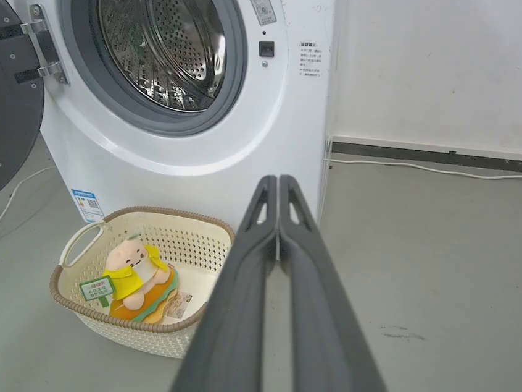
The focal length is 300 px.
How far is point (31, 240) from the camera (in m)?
0.787
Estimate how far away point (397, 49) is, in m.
0.857
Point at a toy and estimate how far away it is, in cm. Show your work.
Pixel: (144, 278)
Edge pixels: (104, 272), (177, 284)
Apparent size = √((177 - 104)² + (284 - 272)²) = 74 px
Actual size ≈ 14.0 cm
Distance from the camera = focal length × actual size / apparent size = 300 × 14.0 / 74 = 56.8 cm
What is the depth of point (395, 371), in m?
0.510
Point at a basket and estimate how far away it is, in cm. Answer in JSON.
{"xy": [190, 236], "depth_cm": 65.0}
